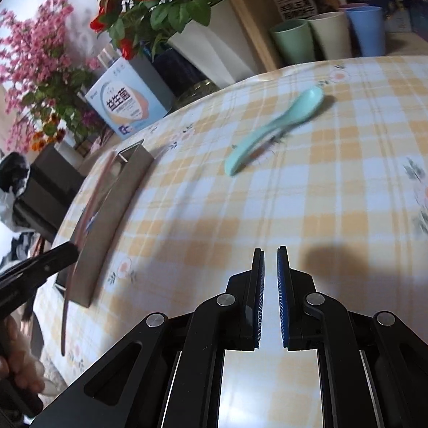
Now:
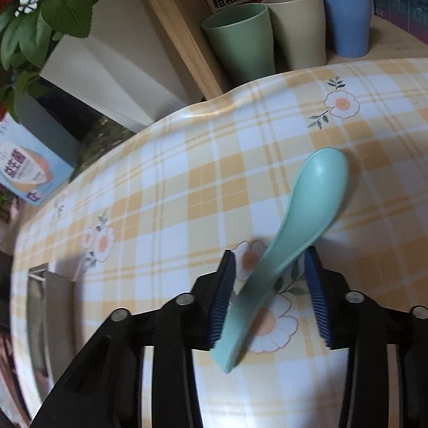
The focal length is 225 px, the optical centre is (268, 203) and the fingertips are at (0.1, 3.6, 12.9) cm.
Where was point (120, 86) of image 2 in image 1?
[219, 57]
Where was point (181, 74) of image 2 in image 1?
[255, 56]
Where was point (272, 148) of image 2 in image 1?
[293, 94]
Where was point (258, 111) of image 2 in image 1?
[291, 78]
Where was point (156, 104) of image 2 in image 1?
[238, 72]
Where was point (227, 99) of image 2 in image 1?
[279, 72]
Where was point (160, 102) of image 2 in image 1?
[241, 71]
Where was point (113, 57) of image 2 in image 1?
[216, 39]
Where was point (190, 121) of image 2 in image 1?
[256, 83]
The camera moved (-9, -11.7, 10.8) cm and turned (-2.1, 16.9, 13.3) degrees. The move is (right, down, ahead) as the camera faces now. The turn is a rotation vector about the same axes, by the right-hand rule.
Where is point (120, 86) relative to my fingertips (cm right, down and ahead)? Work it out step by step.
Match in image 1: (219, 57)
Lens distortion: too large to triangulate
Depth: about 16.9 cm
Right of the camera: about -15.0 cm
Down from the camera: about -11.8 cm
Offset = (right, down, depth) - fingertips = (-15.0, -11.8, 16.9) - (0.1, 3.6, 12.9) = (-15.1, -15.4, 4.0) cm
Between the fingers? no
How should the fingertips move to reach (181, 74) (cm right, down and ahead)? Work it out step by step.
Match in image 1: (255, 56)
Lens distortion: too large to triangulate
Depth: about 20.9 cm
Right of the camera: about -9.8 cm
Down from the camera: about -14.5 cm
Offset = (right, down, depth) - fingertips = (-9.8, -14.5, 20.9) - (0.1, 3.6, 12.9) = (-9.9, -18.1, 8.0) cm
Between the fingers? no
